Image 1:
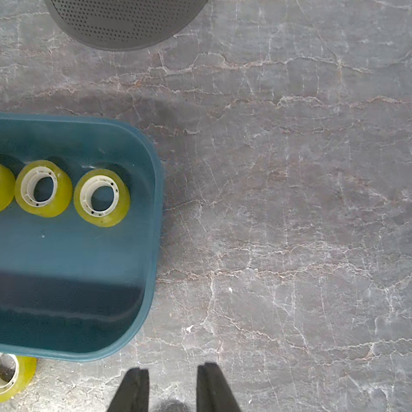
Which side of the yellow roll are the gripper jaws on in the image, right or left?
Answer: Right
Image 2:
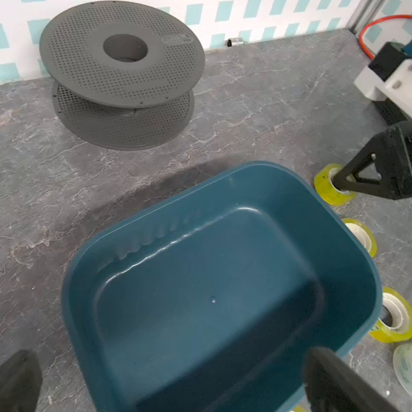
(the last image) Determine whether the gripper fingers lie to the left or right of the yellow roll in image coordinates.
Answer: Left
